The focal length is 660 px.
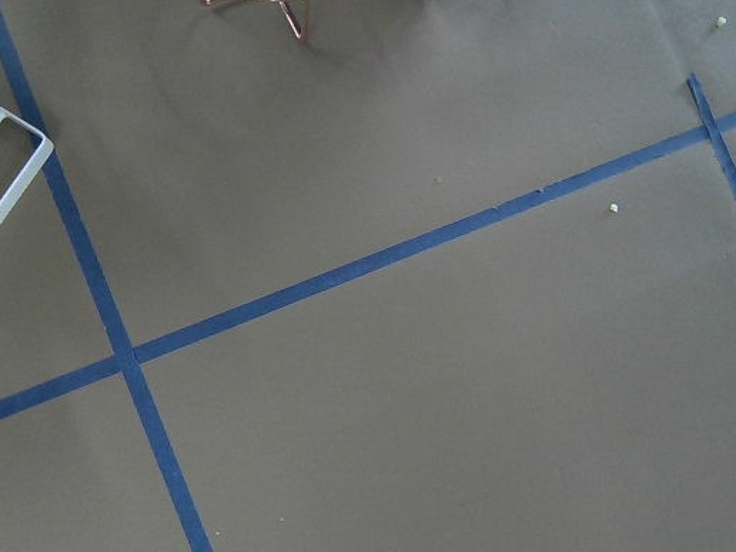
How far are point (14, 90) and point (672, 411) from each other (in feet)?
1.430

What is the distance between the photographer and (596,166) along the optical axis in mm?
426

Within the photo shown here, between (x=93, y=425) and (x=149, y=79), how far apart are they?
19.9 centimetres

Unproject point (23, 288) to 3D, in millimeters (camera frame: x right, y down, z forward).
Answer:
(-187, 7, 370)

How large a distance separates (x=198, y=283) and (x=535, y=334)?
203 millimetres

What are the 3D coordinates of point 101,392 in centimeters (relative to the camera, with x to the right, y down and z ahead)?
(-14.5, 6.4, 36.9)

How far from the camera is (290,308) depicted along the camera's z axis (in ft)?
1.273

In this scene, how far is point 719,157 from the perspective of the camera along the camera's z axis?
439 mm

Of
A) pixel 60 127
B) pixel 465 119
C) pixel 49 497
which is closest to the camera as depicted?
pixel 49 497

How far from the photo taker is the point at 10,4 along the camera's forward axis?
1.277 feet

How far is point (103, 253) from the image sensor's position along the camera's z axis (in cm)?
37.8

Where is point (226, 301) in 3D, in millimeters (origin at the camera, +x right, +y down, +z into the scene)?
(-81, 15, 384)

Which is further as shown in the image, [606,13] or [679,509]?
[606,13]

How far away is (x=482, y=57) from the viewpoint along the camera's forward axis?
425 millimetres

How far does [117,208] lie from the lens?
38.2cm

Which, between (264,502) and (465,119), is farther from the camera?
(465,119)

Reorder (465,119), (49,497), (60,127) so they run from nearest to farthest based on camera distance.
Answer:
1. (49,497)
2. (60,127)
3. (465,119)

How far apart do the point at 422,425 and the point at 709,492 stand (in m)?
0.190

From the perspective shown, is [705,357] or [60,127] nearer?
[60,127]

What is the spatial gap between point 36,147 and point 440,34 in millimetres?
249

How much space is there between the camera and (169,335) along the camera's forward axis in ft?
1.238

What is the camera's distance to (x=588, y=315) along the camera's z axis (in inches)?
16.20

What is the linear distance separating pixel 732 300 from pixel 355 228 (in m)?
0.253
